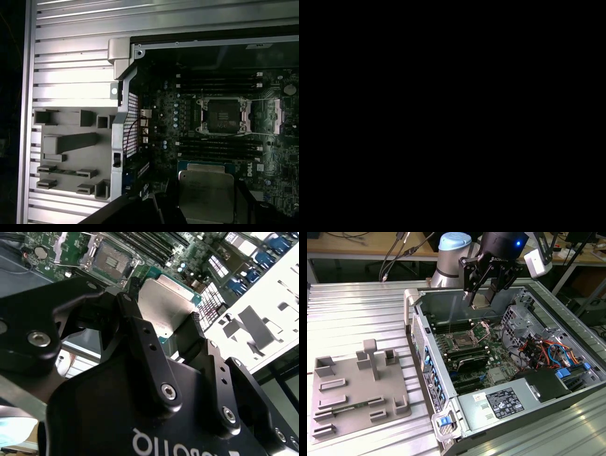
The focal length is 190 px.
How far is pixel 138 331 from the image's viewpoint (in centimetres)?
8.7

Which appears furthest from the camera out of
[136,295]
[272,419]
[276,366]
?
[276,366]

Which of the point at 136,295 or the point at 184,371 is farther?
the point at 136,295

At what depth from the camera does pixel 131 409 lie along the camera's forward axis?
0.215 feet

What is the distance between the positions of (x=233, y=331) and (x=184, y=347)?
35.1cm

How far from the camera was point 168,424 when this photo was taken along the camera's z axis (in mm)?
68

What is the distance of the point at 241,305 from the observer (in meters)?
0.23

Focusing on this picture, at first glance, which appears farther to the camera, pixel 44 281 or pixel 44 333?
pixel 44 281

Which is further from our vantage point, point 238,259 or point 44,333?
point 238,259

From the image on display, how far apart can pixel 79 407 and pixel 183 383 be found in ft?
0.16

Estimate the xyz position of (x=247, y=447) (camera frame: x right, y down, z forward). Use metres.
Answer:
(0.043, 0.045, 0.080)

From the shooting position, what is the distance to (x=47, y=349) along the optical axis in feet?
0.20

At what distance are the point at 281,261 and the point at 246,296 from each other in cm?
4.8

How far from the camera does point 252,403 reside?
0.10 m

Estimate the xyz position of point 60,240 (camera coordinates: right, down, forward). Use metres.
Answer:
(-0.129, -0.153, 0.270)

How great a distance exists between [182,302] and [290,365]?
1757 mm

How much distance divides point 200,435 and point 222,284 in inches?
9.50

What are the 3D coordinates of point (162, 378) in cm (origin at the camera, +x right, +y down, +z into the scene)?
(0.5, 1.4, 7.2)

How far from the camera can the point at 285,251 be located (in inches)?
7.81

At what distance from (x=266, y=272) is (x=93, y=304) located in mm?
203

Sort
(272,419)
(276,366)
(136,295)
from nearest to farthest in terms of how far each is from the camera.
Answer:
(272,419)
(136,295)
(276,366)

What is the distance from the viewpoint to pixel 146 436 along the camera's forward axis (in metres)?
0.06

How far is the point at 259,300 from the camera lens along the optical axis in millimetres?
403
